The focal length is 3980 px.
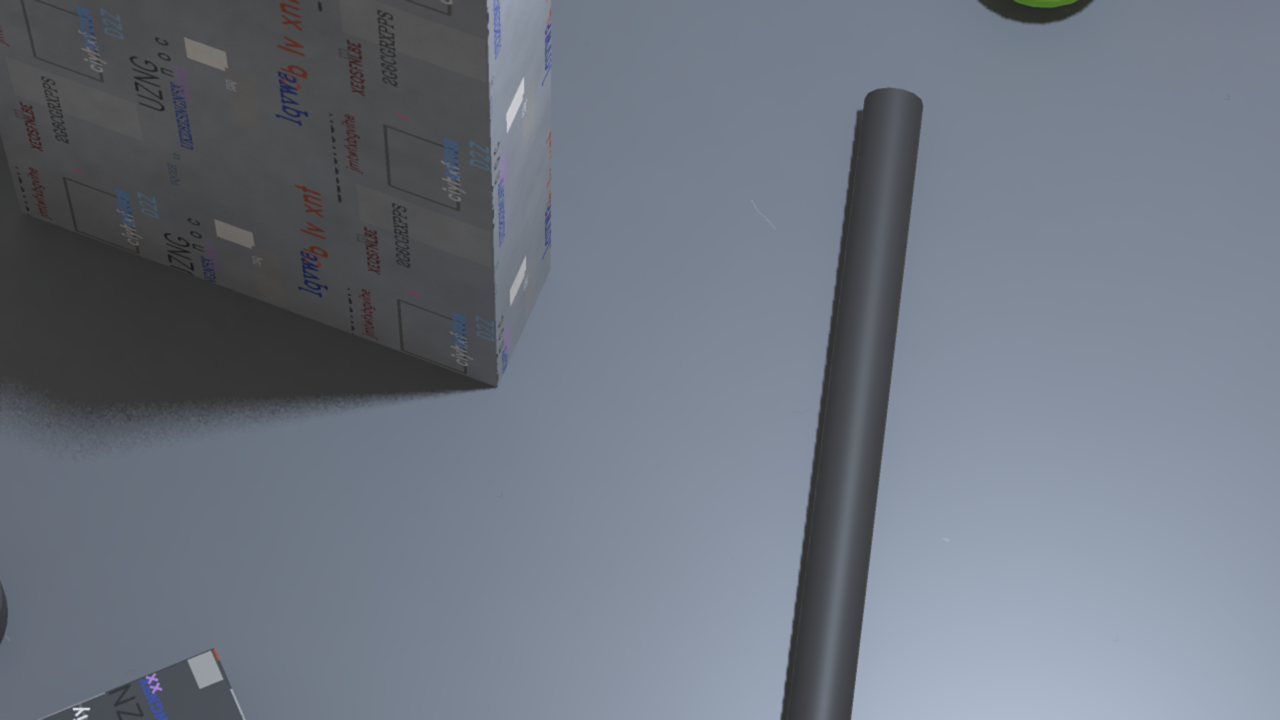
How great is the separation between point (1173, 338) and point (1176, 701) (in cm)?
15.9

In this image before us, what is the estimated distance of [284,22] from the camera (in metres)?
1.414

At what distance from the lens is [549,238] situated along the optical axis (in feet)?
5.323

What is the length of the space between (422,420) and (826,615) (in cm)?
18.8

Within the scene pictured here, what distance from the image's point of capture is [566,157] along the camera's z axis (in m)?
1.674

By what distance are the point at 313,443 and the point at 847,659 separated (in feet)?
0.777

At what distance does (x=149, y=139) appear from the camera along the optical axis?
154.5 cm

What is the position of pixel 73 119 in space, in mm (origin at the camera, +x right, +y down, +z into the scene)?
(-221, -94, 1555)

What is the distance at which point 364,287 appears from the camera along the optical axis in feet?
5.218

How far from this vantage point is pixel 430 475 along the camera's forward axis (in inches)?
63.44

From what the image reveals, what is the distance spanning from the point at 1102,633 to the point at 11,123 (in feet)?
1.574

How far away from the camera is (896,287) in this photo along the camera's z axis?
162.9 centimetres

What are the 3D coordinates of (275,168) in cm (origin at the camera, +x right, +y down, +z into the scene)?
(-14.0, -7.3, 152.4)

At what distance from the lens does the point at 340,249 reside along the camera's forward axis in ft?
5.141

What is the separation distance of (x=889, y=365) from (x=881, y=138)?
101 millimetres

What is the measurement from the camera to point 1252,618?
1593 mm

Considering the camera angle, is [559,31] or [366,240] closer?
[366,240]

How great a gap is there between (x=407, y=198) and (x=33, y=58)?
0.155 m

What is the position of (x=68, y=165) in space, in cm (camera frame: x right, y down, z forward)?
(-22.9, -7.8, 159.6)
